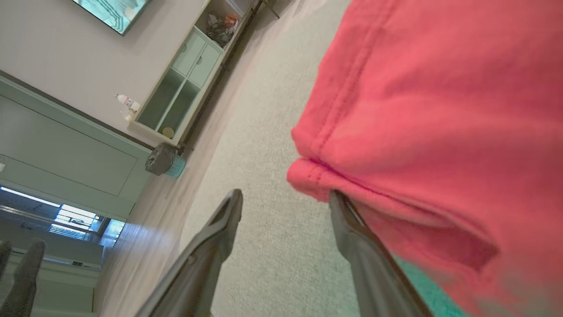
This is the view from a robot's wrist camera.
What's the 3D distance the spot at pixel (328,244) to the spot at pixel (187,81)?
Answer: Approximately 2.137 metres.
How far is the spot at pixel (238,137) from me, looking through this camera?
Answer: Approximately 0.348 metres.
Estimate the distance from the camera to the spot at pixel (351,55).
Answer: Approximately 0.112 metres.
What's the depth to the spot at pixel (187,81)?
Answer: Approximately 1.945 metres.
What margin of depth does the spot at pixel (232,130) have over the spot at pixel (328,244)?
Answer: Approximately 0.244 metres.
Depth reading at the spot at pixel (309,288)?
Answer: Approximately 0.149 metres.
